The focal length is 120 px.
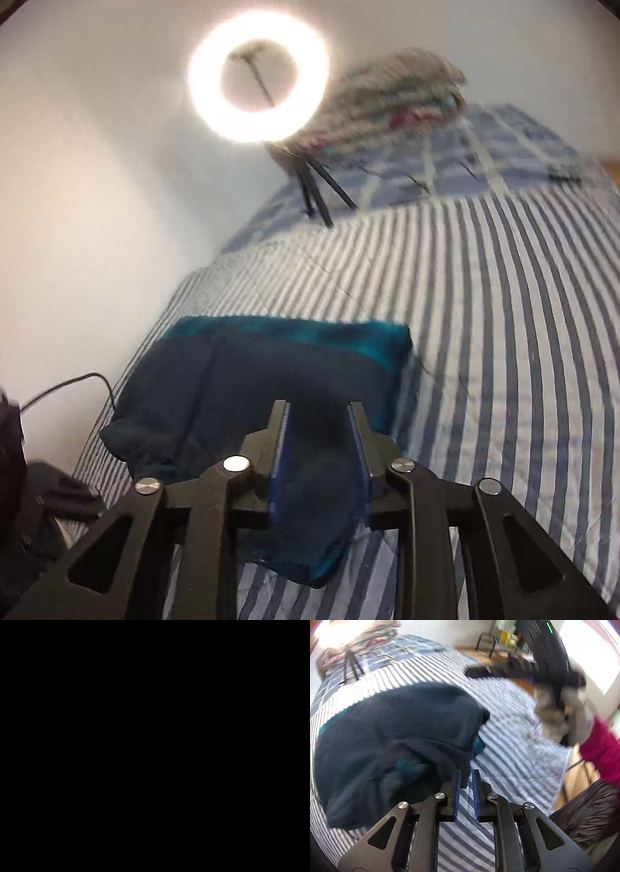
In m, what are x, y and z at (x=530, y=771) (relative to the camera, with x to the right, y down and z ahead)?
(0.162, 0.070, 0.257)

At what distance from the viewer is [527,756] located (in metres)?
0.28

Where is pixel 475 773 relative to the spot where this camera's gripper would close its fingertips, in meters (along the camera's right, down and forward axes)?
(0.010, -0.007, -0.026)

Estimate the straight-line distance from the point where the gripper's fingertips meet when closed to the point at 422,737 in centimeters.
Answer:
7.8

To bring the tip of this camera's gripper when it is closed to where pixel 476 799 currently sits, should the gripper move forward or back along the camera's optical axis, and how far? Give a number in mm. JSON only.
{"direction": "back", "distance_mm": 55}

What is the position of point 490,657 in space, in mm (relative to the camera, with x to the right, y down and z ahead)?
(406, -1367, 1520)

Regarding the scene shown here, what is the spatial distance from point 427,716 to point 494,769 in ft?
0.55

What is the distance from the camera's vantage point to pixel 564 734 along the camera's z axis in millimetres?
144

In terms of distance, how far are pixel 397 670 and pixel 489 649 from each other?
2177 mm

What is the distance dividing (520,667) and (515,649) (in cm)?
258.4

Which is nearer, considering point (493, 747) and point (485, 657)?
point (493, 747)

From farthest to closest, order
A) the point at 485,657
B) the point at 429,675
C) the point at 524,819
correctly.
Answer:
the point at 485,657 > the point at 429,675 > the point at 524,819

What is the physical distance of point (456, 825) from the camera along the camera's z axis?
6.98 inches

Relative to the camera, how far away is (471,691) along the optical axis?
1.176 ft

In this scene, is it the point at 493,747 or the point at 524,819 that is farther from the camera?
the point at 493,747

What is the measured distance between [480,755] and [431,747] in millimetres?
130

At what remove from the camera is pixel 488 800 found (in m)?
0.07

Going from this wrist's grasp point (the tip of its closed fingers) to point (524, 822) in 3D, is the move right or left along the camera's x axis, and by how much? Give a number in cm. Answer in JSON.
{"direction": "right", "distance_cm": 3.6}

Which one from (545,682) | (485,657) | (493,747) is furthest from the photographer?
(485,657)

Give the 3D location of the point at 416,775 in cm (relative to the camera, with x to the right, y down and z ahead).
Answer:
(-5.7, 3.9, 13.1)

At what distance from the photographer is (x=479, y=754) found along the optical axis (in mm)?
254

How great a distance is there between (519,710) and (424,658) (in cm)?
49.8

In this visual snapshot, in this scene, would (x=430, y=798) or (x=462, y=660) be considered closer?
(x=430, y=798)

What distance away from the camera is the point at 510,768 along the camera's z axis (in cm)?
25.1

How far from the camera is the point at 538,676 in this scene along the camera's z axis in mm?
102

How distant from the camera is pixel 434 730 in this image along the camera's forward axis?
0.547 ft

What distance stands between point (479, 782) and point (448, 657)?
2.028ft
